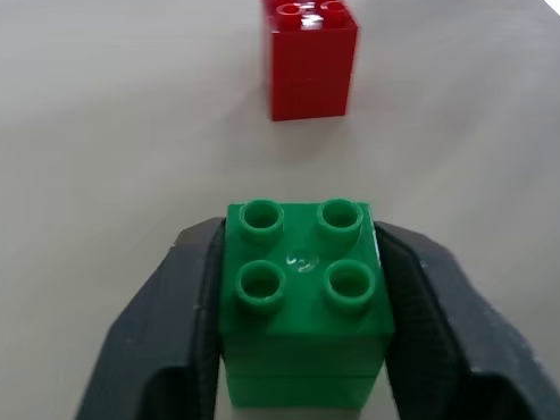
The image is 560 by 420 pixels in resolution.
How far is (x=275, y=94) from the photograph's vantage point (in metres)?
0.174

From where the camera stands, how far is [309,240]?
0.299 feet

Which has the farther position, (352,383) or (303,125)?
(303,125)

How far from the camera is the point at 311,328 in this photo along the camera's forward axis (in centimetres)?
7.8

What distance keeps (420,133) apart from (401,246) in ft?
0.330

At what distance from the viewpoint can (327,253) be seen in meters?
0.089

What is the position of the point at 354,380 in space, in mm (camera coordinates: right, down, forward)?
(15, 35, 92)

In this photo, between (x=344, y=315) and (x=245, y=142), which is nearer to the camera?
(x=344, y=315)

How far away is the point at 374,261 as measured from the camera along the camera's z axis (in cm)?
8.7

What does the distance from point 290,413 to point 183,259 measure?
0.138 feet

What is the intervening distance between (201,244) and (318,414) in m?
0.044

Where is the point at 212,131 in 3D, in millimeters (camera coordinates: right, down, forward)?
(-27, -32, 179)

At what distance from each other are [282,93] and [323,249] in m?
0.100

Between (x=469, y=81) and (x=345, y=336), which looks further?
(x=469, y=81)

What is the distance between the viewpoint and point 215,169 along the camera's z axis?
0.163 m

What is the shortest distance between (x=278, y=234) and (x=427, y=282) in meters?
0.030

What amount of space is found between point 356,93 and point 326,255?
121 mm

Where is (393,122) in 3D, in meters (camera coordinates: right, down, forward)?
(0.045, -0.035, 0.178)

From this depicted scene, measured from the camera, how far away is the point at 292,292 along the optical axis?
0.273ft

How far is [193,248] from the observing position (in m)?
0.081

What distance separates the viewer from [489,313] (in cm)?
6.7
